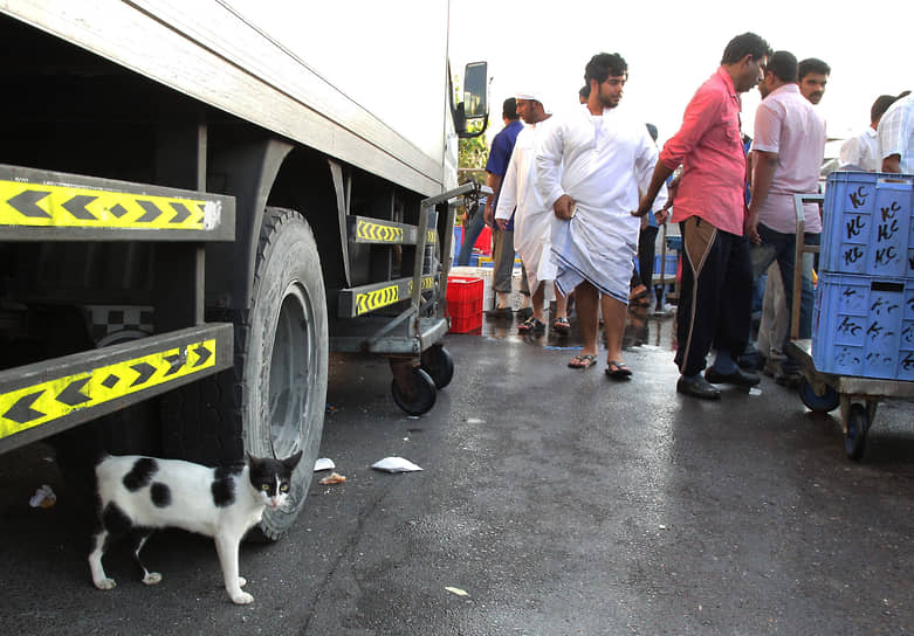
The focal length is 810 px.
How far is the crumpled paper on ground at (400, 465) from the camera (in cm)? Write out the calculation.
Edge pixels: (371, 468), (422, 468)
Real size ~ 21.6 cm
Size in pixels = 422 - 371 = 51 px
Distance from the camera = focal length * real size / size in pixels = 810 * 21.6 / 51 = 343.1 cm
